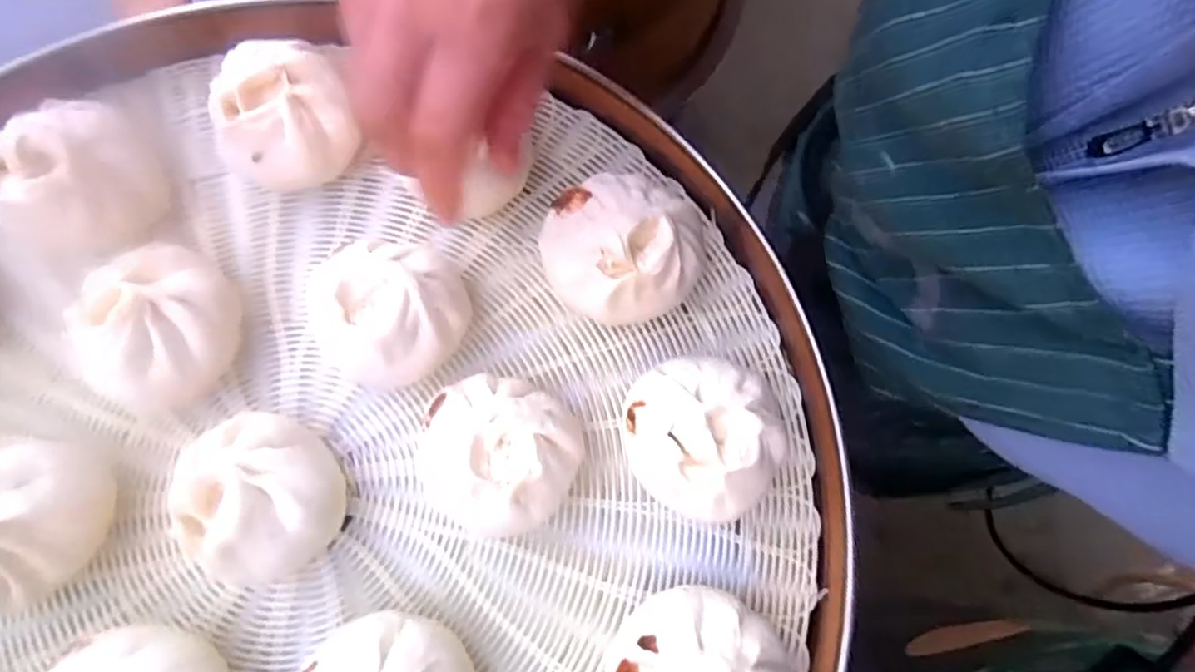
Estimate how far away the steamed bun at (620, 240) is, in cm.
30.8
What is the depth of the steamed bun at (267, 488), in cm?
27.4
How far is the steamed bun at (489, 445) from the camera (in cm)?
28.5
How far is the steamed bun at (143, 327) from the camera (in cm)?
29.1
